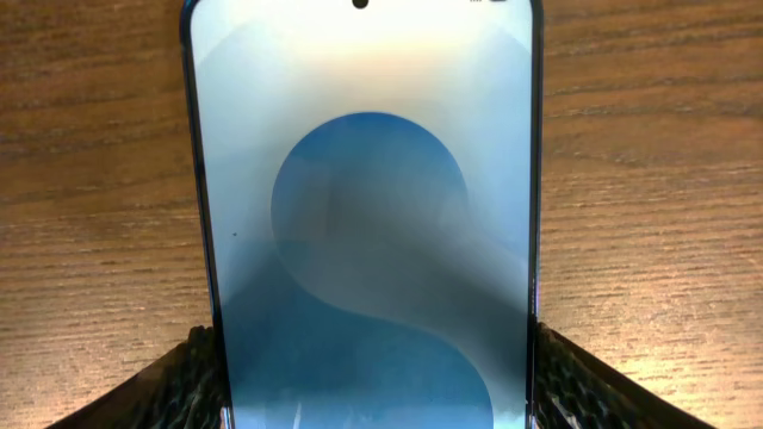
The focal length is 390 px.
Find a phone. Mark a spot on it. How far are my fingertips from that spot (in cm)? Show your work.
Where the fingertips would meet: at (378, 352), depth ~ 9.5 cm
Phone: at (364, 99), depth ~ 8.1 cm
Forward = object depth - fingertip depth = 8.1 - 9.5 = -1.4 cm
Right of the fingertips ~ -0.3 cm
Down from the fingertips ~ -5.8 cm
Straight-line distance = sqrt(forward**2 + right**2 + down**2) = sqrt((-1.4)**2 + (-0.3)**2 + (-5.8)**2) = 6.0 cm
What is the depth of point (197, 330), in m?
0.094
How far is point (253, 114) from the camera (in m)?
0.080
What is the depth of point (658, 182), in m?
0.096
